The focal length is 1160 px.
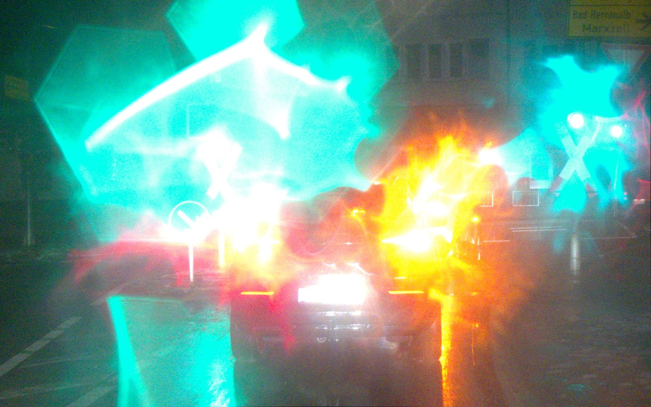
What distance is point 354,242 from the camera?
30.0ft

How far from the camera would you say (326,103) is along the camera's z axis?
41.7m

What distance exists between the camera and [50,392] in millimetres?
8491

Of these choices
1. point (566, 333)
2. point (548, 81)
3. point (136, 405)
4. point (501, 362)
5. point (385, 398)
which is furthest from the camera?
point (548, 81)

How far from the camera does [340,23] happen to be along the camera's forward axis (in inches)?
1634

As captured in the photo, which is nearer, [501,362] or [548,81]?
[501,362]

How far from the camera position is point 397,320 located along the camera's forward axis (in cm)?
910

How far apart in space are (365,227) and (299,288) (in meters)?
0.71

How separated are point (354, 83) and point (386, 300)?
32.7m

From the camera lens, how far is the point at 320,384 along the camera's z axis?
29.6 ft

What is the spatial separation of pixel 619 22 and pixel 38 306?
10.1 metres

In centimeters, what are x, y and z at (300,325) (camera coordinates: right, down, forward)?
(-18, 98, 912)

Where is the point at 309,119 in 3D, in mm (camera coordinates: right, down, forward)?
(-494, -2851, 41966)

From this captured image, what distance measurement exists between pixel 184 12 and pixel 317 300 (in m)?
34.6

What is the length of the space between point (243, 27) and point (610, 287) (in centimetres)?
2835

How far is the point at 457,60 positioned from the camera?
134ft

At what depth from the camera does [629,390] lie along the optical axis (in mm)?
7984

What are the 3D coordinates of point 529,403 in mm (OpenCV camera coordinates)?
(1363, 1342, 7687)

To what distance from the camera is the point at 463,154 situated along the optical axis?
48.4m

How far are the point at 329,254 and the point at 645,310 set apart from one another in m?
4.68

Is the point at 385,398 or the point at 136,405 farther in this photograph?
the point at 385,398

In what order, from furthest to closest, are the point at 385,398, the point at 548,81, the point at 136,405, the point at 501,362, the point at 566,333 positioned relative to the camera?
the point at 548,81 → the point at 566,333 → the point at 501,362 → the point at 385,398 → the point at 136,405

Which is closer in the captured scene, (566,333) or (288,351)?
(288,351)
